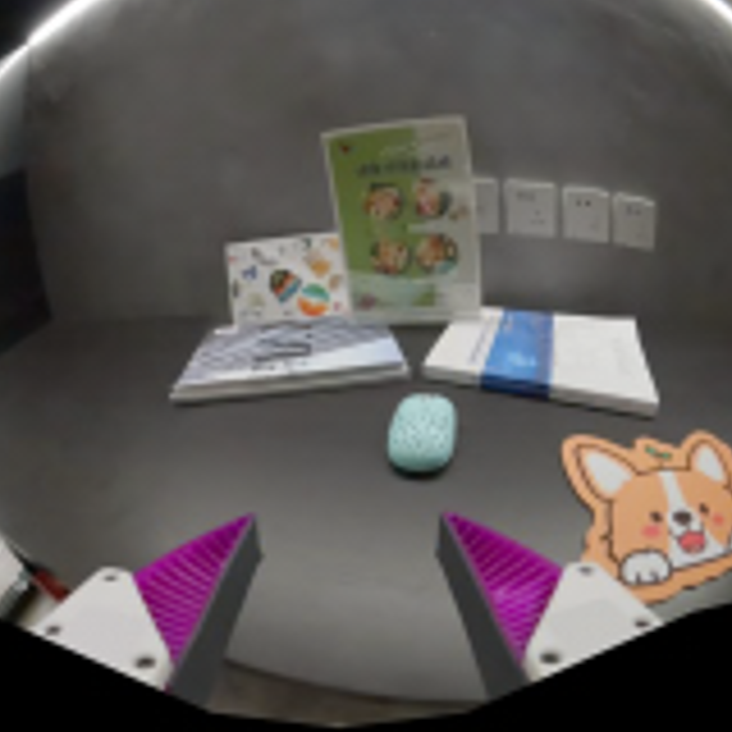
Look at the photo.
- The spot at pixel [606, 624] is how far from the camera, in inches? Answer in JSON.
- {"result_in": 2.6}
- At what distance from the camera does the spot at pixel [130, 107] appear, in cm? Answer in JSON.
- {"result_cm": 59.9}
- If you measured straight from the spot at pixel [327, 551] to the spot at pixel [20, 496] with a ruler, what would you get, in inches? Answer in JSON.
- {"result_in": 13.8}
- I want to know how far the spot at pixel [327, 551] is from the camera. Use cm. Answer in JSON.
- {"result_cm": 26.9}
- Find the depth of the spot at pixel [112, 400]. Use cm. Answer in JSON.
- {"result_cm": 48.4}
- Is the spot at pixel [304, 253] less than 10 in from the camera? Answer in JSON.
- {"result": false}
